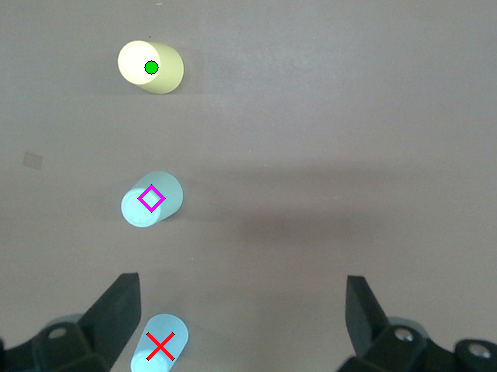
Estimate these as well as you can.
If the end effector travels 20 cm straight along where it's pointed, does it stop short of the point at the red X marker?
yes
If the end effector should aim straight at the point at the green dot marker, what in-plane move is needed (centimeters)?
left: 13.7 cm; up: 13.9 cm
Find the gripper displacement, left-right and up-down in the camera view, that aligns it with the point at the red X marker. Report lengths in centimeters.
left: 14.5 cm; down: 25.4 cm
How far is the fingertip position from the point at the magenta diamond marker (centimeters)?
35.1 cm
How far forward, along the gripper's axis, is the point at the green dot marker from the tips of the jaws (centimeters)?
29.9 cm
